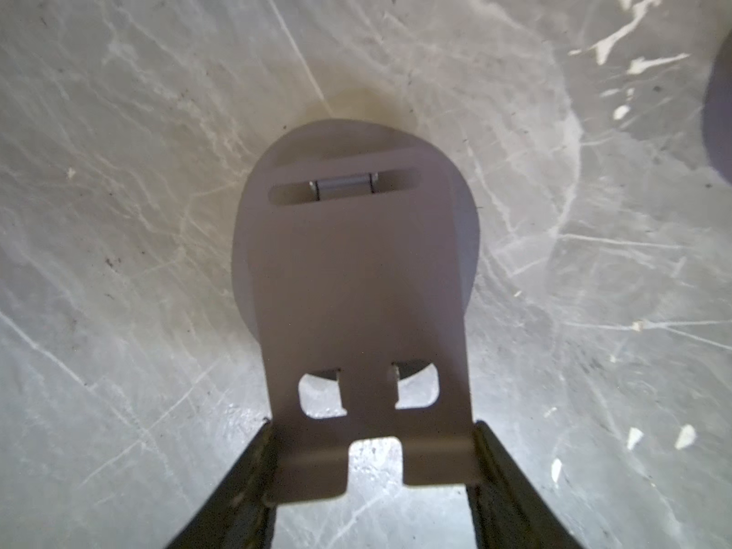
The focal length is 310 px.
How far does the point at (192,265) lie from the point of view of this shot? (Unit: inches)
approx. 5.0 inches
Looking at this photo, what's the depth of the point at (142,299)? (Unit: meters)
approx. 0.126 meters
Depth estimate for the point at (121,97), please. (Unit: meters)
approx. 0.117 meters
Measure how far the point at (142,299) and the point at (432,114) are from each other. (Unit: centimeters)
approx. 14.1 centimeters
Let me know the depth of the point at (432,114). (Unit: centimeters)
approx. 12.9 centimeters
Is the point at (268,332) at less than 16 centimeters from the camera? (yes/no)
yes
